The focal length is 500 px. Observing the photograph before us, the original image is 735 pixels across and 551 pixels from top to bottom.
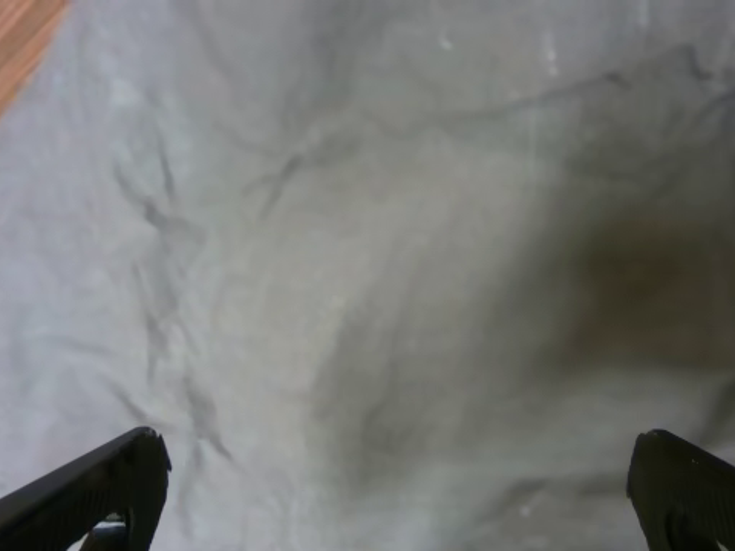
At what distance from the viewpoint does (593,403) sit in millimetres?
131

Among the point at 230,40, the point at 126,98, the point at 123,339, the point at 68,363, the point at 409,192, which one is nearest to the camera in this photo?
the point at 409,192

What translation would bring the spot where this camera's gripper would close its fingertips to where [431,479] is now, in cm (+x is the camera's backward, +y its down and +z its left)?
(-6.2, 3.1, -1.5)

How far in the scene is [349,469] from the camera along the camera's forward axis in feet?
0.560

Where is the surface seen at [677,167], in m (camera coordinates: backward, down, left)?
(-0.114, -0.026, -0.075)

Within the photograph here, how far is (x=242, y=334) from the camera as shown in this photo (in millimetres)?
184

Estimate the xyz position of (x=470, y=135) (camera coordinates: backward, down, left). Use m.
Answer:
(-0.136, -0.039, -0.029)

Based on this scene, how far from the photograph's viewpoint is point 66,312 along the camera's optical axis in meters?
0.230

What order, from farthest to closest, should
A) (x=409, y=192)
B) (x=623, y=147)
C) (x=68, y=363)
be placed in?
1. (x=68, y=363)
2. (x=409, y=192)
3. (x=623, y=147)

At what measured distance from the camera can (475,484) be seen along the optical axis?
0.150 meters

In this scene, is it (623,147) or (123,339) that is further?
(123,339)

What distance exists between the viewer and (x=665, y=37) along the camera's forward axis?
4.39 inches

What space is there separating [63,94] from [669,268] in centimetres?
23.1

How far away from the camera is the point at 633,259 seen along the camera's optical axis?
121mm

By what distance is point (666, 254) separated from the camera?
0.386 feet

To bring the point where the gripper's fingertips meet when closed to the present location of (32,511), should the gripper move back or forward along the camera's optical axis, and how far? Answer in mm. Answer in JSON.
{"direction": "back", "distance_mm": 30}

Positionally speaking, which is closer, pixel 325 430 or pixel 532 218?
pixel 532 218

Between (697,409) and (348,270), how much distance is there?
0.341ft

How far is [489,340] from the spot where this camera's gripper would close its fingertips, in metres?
0.058

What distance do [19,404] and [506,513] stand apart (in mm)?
243

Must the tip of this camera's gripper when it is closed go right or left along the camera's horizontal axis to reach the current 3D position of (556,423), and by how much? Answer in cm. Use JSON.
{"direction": "right", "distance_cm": 4.7}

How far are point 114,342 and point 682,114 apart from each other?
0.220 metres

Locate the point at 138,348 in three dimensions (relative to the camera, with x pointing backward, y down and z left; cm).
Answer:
(-21.1, 3.0, 9.4)

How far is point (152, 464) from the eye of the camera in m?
0.093

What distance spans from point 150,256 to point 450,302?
0.404 feet

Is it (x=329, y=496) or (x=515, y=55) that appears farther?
(x=329, y=496)
